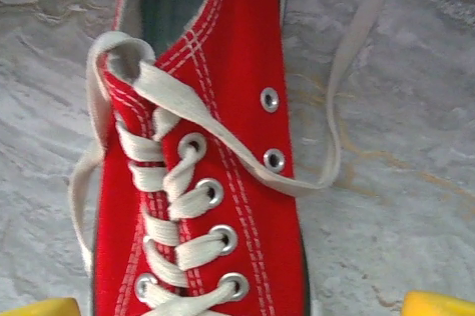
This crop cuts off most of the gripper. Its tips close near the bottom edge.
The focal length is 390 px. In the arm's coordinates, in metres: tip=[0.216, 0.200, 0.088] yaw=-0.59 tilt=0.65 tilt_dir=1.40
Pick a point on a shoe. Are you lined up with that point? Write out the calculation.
Shoe: at (207, 310)
Where the gripper would land if lowered vertically: (276, 287)
Offset right in the image ≈ -0.021 m
Offset up in the image ≈ -0.007 m
Image right, in the arm's axes = (cos(yaw), sin(yaw)) = (cos(-0.59), sin(-0.59)) = (0.831, -0.556)
Image up, in the arm's axes = (-sin(yaw), cos(yaw)) = (0.556, 0.831)
Move = offset right × image right + offset up × image up = -0.021 × (0.831, -0.556) + (-0.007) × (0.556, 0.831) = (-0.021, 0.006) m
Target = tip + move = (0.216, 0.200) + (-0.021, 0.006) = (0.195, 0.206) m
Distance to move = √((-0.021)² + 0.006²) = 0.022 m
Lined up (within 0.02 m)? 0.022 ≥ 0.02, so no
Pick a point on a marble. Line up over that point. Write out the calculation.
Marble: at (441, 203)
Where the gripper would land if lowered vertically: (276, 287)
Offset right in the image ≈ 0.059 m
Offset up in the image ≈ 0.027 m
Image right, in the arm's axes = (cos(yaw), sin(yaw)) = (cos(-0.59), sin(-0.59)) = (0.831, -0.556)
Image up, in the arm's axes = (-sin(yaw), cos(yaw)) = (0.556, 0.831)
Move = offset right × image right + offset up × image up = 0.059 × (0.831, -0.556) + 0.027 × (0.556, 0.831) = (0.064, -0.010) m
Target = tip + move = (0.216, 0.200) + (0.064, -0.010) = (0.280, 0.190) m
Distance to move = √(0.064² + (-0.010)²) = 0.065 m
Lined up to begin with (within 0.02 m)? 0.065 ≥ 0.02, so no
